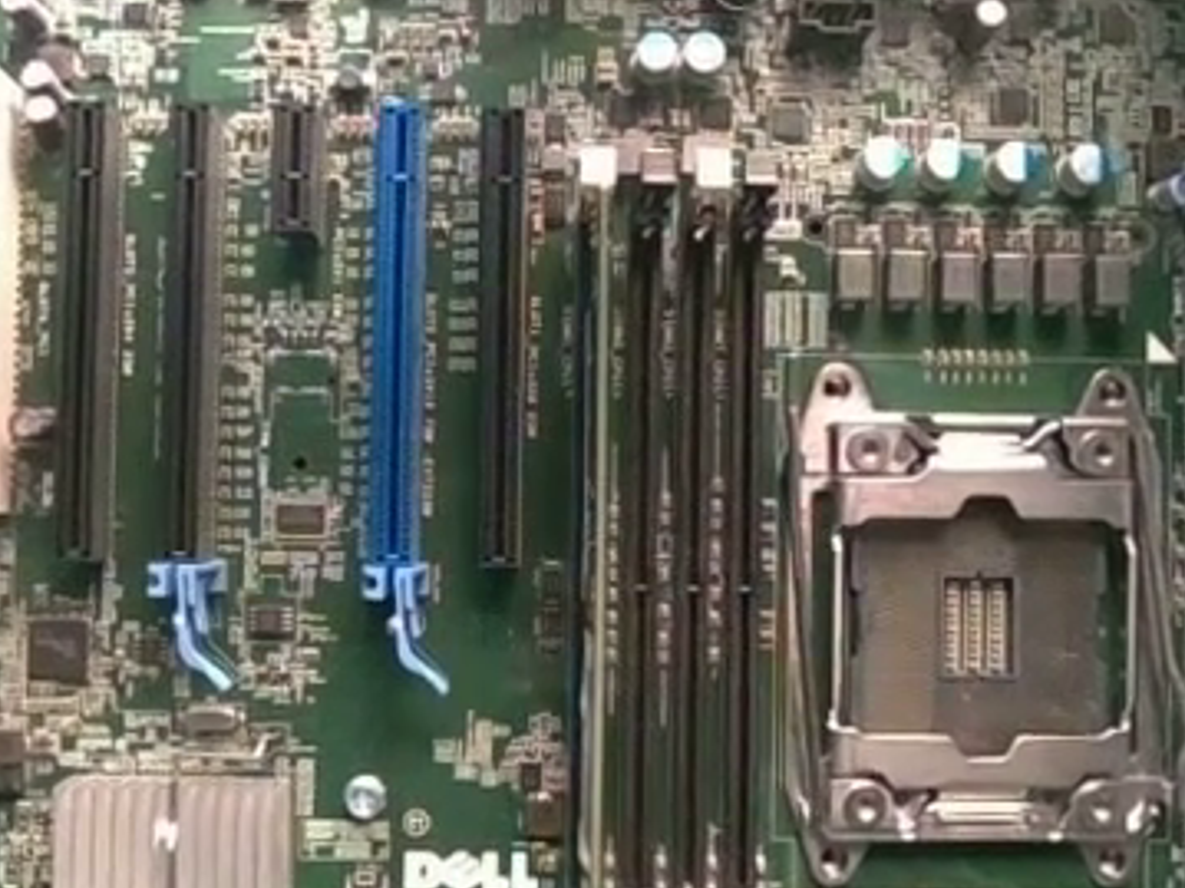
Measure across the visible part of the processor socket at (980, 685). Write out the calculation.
Real size ≈ 8.5 cm
Endpoints: (980, 414), (980, 843)
Apparent size = 843 - 414 = 429 px
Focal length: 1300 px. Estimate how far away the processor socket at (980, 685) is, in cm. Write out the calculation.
Depth = focal length * real size / apparent size = 1300 * 8.5 / 429 = 25.8 cm
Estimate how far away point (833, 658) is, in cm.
25.9
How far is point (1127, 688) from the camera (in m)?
0.257
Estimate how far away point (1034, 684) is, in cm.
25.9
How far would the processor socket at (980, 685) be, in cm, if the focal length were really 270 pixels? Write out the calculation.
Depth = focal length * real size / apparent size = 270 * 8.5 / 429 = 5.3 cm
